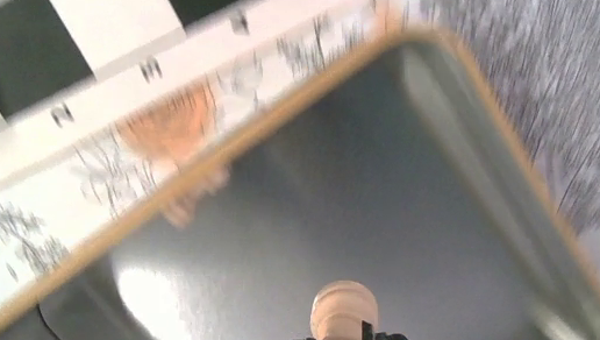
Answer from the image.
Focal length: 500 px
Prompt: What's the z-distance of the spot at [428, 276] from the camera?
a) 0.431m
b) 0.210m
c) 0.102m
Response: b)

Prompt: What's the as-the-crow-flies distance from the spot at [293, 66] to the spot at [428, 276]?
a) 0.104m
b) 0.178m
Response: a)

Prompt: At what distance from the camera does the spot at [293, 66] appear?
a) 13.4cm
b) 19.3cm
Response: b)

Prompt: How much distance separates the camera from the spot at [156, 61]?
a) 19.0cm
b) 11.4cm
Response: a)

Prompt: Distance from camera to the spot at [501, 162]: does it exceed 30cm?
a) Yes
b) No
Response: b)

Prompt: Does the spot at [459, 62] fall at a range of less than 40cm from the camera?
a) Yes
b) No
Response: a)

